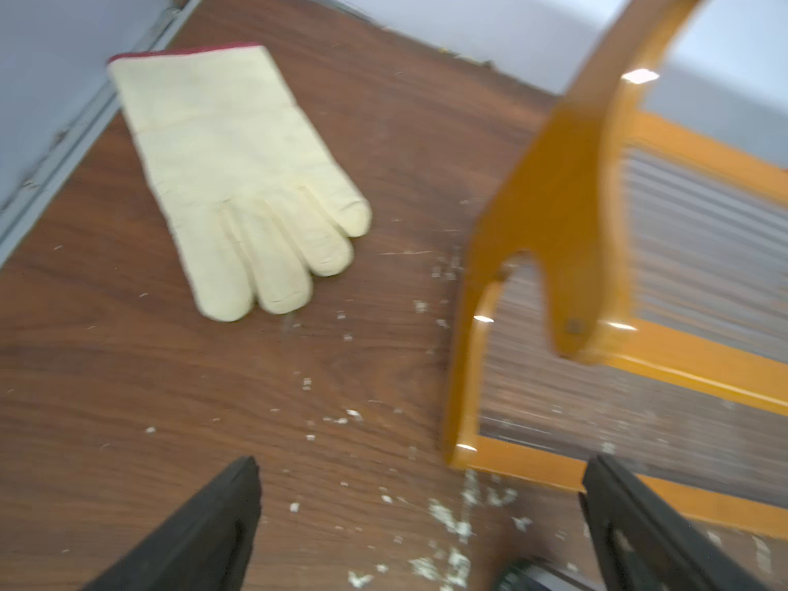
Question: What's the cream glove's width? Round it.
Answer: 14 cm

Question: Give the depth of the cream glove relative to the camera. Round it.
Answer: 28 cm

